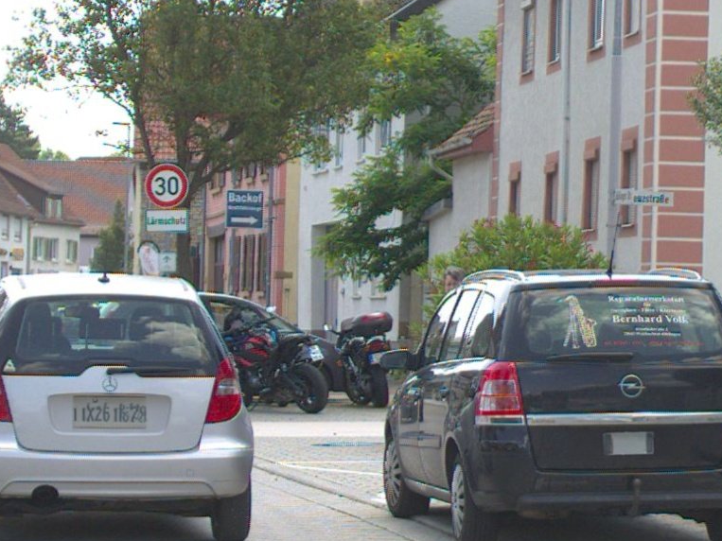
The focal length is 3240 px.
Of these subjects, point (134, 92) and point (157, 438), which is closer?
point (157, 438)

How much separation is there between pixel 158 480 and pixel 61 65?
26646 millimetres

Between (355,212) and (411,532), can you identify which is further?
(355,212)

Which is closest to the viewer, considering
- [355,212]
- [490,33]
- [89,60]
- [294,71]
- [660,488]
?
[660,488]

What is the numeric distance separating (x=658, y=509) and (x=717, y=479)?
375 mm

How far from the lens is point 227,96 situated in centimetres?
4350

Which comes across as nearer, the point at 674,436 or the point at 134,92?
the point at 674,436

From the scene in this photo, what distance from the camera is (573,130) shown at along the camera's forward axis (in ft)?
164

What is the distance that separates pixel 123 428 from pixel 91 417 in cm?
20

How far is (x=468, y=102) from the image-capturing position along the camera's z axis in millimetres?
62753

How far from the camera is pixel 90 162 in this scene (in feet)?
144

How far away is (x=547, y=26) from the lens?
52600 mm

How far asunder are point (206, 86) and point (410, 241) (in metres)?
19.4

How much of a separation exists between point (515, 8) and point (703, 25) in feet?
74.6

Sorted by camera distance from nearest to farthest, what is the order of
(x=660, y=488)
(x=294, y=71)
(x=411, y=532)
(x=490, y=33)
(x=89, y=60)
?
1. (x=660, y=488)
2. (x=411, y=532)
3. (x=294, y=71)
4. (x=89, y=60)
5. (x=490, y=33)

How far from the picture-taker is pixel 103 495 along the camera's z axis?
18276 mm

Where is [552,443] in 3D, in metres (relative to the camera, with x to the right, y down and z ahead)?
(1.05, 0.94, 17.82)

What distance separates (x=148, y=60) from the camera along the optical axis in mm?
42436

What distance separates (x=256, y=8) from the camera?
4242 centimetres

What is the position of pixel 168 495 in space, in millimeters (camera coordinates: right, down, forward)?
(-1089, 1264, 18362)

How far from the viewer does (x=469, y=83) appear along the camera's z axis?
2462 inches

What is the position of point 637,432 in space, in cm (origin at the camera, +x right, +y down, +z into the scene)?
(152, 89, 1778)

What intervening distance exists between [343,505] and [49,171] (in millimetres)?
21781
